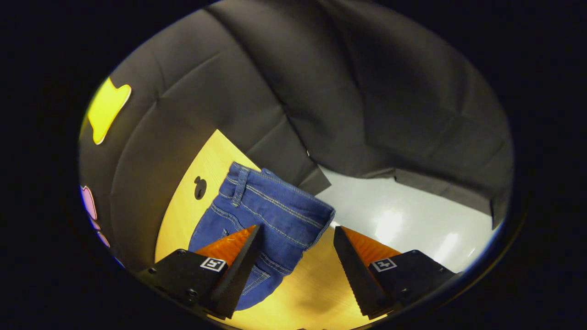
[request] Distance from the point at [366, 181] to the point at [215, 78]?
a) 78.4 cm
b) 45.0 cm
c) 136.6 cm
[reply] a)
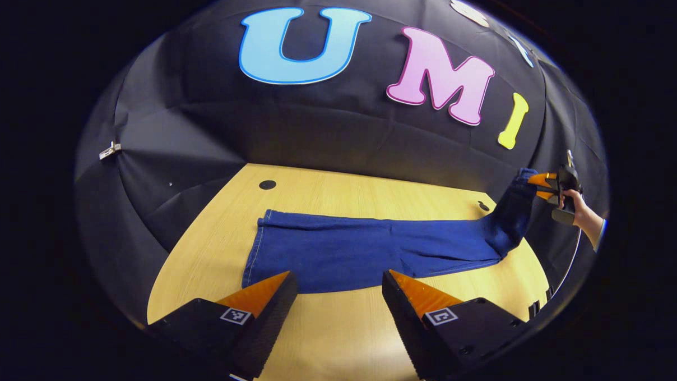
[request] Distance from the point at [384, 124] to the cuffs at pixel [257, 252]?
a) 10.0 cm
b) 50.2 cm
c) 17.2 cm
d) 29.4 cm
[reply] b)
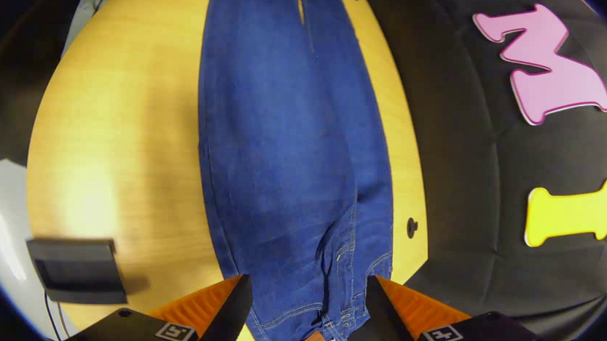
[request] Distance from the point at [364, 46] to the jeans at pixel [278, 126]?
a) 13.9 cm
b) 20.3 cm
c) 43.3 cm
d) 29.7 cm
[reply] c)
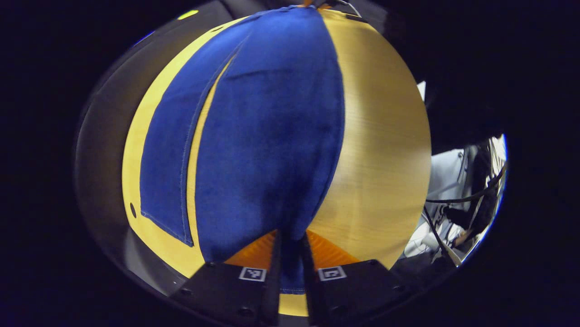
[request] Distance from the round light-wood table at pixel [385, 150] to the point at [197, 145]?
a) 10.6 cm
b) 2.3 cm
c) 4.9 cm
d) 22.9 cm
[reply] d)
